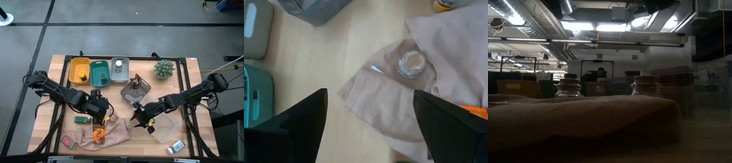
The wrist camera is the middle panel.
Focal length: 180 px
Looking at the picture, what's the actual width of the small jar near <411, 64>?
4.0 cm

From the camera, how far is the small jar near <411, 64>?
23.9 cm

